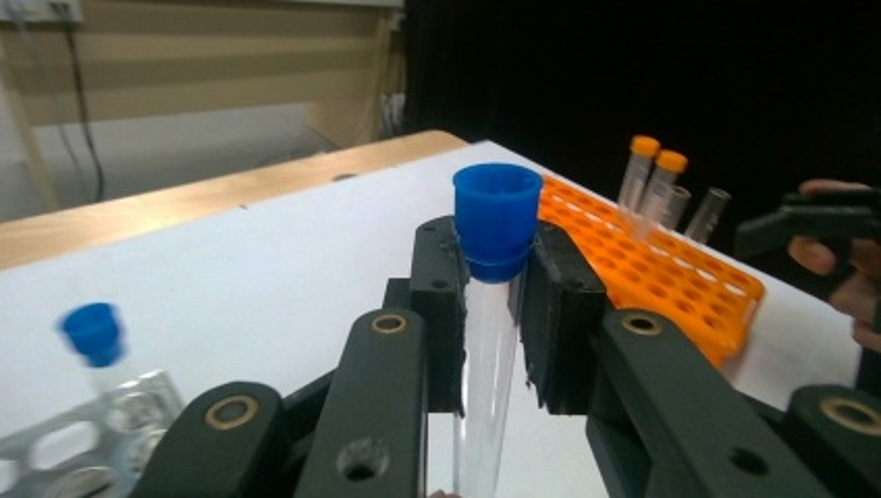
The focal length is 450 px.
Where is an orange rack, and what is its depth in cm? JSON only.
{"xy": [661, 274], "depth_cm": 37.8}
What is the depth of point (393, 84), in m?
1.85
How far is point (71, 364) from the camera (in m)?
0.27
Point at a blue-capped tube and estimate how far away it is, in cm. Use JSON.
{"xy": [491, 316], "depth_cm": 10.0}
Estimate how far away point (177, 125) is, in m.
1.89
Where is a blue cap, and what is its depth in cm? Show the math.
Pixel: (505, 245)
Opposite edges: (497, 164), (497, 281)
Size in pixels = 281 - 164 = 117 px
Physical size ~ 2.7 cm
Depth = focal length * physical size / size in pixels = 450 * 2.7 / 117 = 10.4 cm
